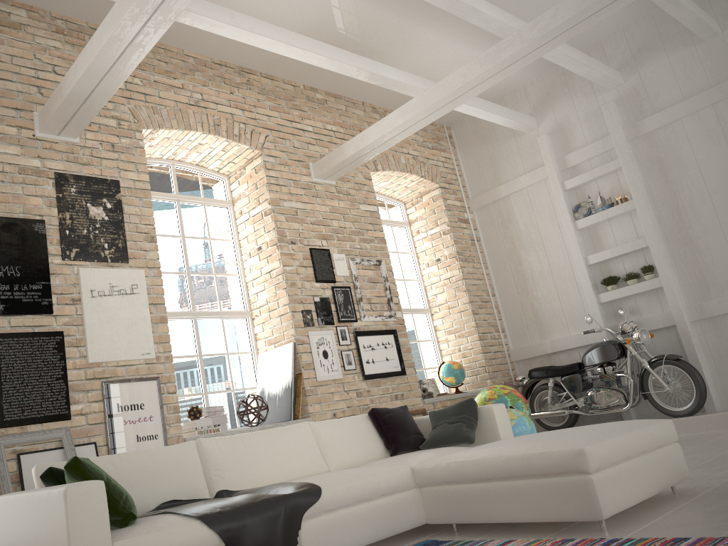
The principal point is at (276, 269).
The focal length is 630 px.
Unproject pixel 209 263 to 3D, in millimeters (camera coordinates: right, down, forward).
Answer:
(-731, -69, 6891)

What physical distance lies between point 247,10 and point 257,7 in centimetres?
10

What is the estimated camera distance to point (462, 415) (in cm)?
455

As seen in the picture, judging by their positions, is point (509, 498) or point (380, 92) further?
point (380, 92)

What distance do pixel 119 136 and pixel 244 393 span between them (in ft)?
9.46

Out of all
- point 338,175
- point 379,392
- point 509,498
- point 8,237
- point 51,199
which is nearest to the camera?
point 509,498

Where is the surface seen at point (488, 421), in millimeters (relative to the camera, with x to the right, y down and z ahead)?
(1512, 1089, 4534)

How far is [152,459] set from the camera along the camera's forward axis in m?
3.68

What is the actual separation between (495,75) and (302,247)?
8.34 feet

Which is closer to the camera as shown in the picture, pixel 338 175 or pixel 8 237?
pixel 8 237

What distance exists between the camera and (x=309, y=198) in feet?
23.5

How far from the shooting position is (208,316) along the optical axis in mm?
6617

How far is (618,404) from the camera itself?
7.24 meters

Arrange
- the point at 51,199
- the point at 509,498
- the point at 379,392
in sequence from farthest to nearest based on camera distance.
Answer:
1. the point at 379,392
2. the point at 51,199
3. the point at 509,498

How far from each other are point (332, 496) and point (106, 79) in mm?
3369

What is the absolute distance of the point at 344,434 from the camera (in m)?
4.59

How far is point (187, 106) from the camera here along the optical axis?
6456 millimetres

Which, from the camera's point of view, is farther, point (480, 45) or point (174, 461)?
point (480, 45)

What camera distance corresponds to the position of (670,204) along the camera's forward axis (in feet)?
24.0

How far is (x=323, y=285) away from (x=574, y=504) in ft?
13.3

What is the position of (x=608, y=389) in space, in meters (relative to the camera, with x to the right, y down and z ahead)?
(3.84, 1.38, 7.33)

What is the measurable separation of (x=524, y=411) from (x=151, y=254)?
440 centimetres

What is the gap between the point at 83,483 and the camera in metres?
2.61
